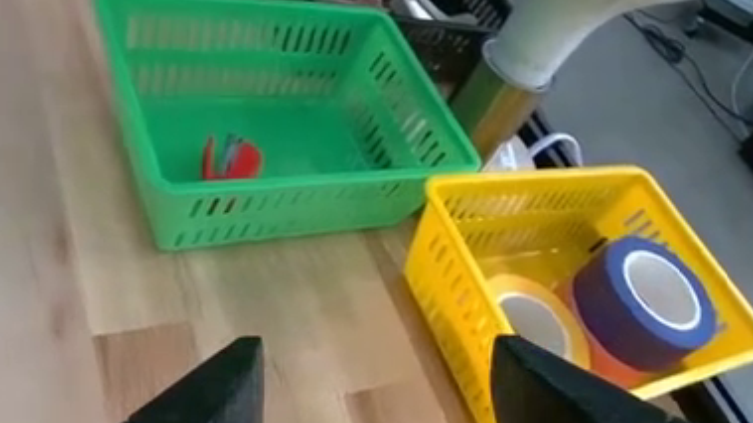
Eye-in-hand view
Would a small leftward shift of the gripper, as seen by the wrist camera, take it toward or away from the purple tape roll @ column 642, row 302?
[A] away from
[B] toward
[A] away from
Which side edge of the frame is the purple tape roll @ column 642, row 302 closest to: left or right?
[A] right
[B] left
[A] right
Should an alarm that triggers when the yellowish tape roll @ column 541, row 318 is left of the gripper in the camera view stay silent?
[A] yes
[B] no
[A] yes
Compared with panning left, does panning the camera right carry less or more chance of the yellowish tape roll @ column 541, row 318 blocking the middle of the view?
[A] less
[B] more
[B] more
